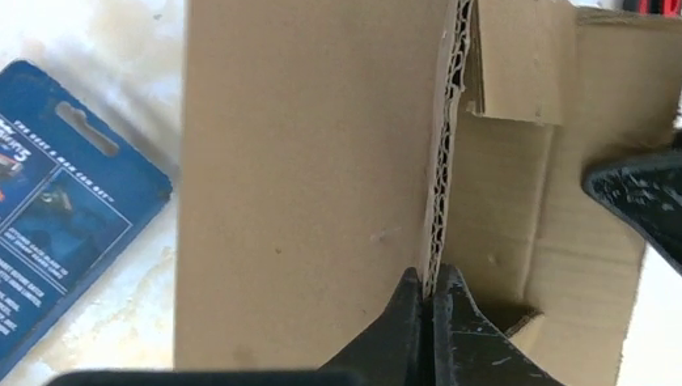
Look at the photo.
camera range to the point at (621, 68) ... 0.210 metres
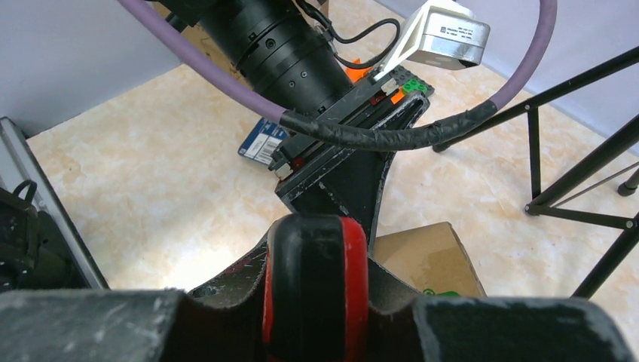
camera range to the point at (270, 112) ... 0.135 metres
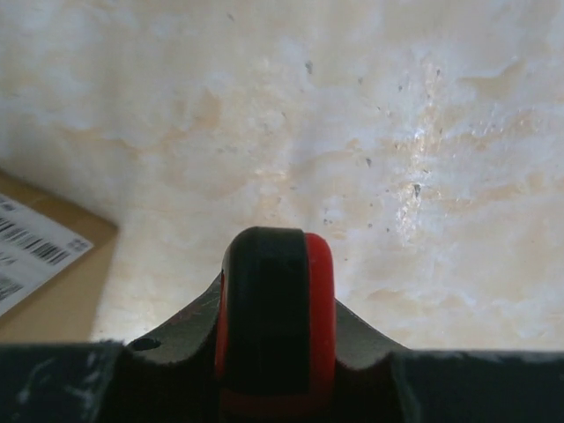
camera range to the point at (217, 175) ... 0.216 metres
